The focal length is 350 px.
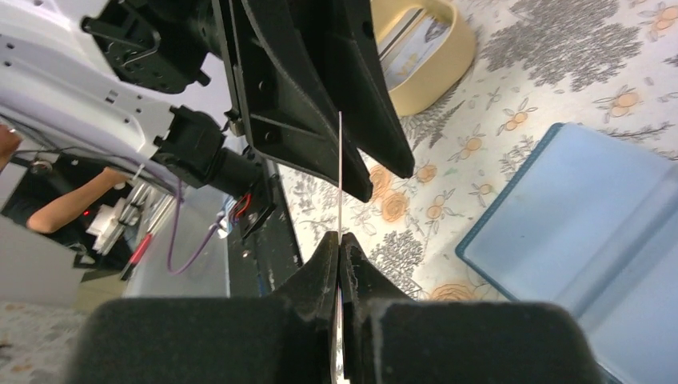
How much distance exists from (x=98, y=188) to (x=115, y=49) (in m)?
1.27

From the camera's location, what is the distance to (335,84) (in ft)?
0.64

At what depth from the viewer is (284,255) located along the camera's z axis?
15.43 inches

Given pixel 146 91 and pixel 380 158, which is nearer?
pixel 380 158

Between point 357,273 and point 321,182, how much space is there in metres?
0.31

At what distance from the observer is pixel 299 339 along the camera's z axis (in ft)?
0.14

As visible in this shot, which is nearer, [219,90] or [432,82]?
[432,82]

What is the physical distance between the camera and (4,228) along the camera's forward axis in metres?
1.76

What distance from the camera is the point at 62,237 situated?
140.1 centimetres

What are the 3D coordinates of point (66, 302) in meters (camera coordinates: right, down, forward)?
(-1.561, 0.605, 1.936)

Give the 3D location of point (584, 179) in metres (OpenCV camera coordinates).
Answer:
(0.126, -0.009, 0.178)

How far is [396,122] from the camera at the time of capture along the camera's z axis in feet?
0.58

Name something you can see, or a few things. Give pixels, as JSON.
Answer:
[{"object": "yellow oval tray", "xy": [424, 60]}]

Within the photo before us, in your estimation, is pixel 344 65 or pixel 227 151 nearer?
pixel 344 65

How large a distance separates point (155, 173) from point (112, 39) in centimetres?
60.5

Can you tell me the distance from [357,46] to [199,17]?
0.12 meters

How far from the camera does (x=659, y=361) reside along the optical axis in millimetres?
137

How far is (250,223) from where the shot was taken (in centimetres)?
47.2
